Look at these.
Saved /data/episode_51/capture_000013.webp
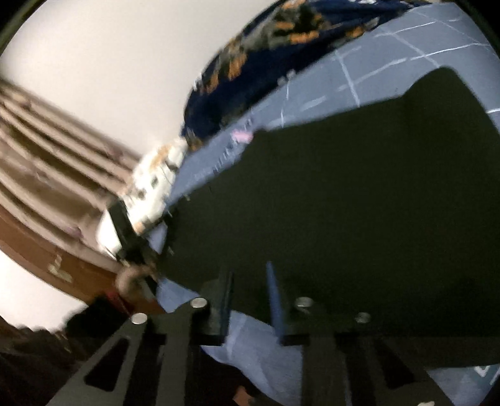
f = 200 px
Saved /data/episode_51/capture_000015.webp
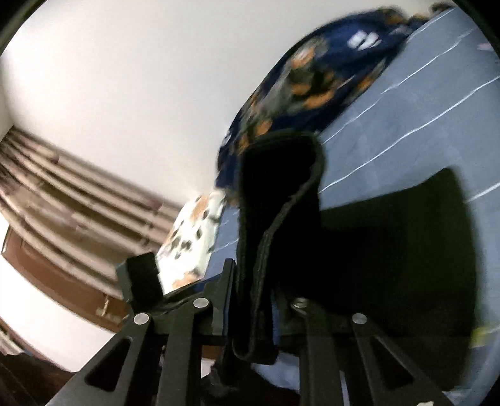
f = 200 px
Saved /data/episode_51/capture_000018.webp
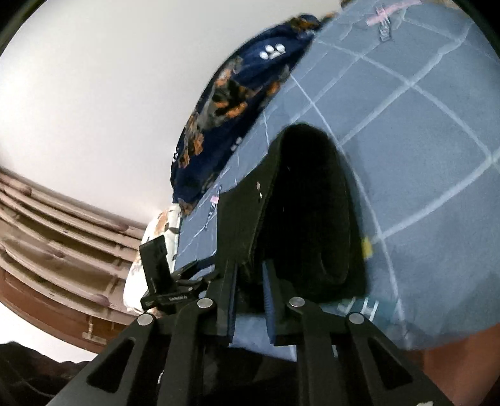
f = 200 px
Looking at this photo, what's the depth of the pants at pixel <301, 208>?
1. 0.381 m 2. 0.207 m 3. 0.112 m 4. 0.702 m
2
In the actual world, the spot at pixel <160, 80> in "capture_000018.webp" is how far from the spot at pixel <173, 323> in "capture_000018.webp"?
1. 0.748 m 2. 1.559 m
1
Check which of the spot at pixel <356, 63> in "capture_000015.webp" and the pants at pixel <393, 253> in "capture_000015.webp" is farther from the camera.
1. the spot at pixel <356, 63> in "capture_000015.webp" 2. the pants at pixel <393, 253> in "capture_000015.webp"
1
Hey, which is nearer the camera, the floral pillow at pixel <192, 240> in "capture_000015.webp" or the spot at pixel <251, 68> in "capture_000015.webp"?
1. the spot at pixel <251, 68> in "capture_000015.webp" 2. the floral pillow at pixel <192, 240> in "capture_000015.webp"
1
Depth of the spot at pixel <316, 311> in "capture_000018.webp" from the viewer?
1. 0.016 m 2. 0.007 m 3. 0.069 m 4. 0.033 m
3
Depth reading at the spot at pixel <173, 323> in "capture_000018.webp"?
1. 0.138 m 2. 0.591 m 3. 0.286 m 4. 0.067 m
4
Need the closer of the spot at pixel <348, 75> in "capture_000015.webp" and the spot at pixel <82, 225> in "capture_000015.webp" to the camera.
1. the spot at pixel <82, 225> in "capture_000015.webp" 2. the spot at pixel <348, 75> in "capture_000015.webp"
2
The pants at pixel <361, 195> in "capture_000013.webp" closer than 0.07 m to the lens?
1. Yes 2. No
2
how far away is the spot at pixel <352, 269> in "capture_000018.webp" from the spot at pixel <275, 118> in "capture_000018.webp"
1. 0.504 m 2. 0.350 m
2
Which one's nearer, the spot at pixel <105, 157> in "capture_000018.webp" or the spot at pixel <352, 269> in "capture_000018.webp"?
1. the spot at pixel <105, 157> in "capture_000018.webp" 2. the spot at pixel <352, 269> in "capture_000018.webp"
2
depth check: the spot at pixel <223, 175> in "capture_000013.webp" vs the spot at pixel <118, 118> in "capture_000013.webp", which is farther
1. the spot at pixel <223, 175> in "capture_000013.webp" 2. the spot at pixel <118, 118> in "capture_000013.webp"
2
